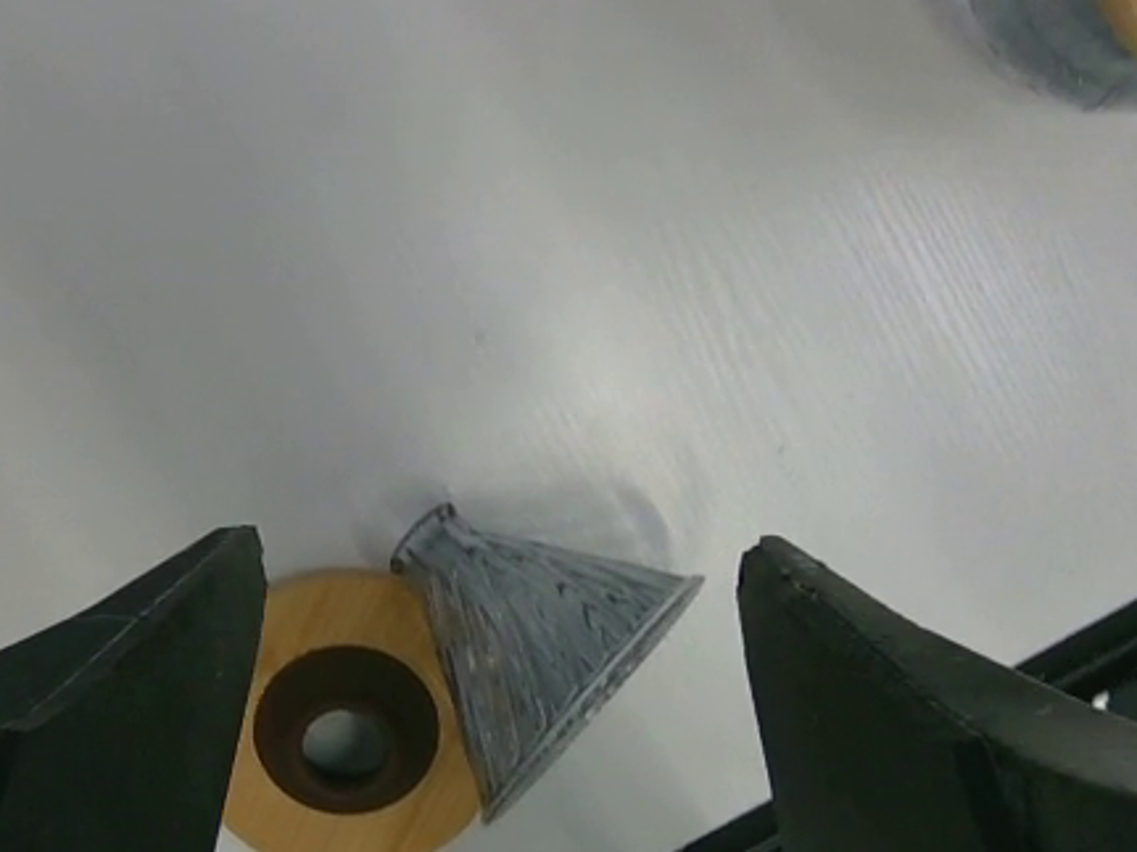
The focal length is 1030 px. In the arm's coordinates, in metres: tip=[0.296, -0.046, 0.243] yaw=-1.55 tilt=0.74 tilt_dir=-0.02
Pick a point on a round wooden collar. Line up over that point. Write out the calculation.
Round wooden collar: pixel (349, 642)
Spot straight below the gripper: (480, 400)
Gap right in the picture ≈ -0.049 m
Gap up in the picture ≈ -0.087 m
Picture right, in the arm's axes = (cos(yaw), sin(yaw)) = (cos(-1.55), sin(-1.55)) = (0.021, -1.000)
Picture up, in the arm's axes = (-sin(yaw), cos(yaw)) = (1.000, 0.021)
Move = gap right * picture right + gap up * picture up = -0.049 * (0.021, -1.000) + (-0.087) * (1.000, 0.021) = (-0.088, 0.047) m
Target = tip + move = (0.296, -0.046) + (-0.088, 0.047) = (0.208, 0.001) m
Length of the move = sqrt((-0.088)^2 + 0.047^2) = 0.100 m
Lined up before the move (within 0.02 m)? 0.100 >= 0.02, so no
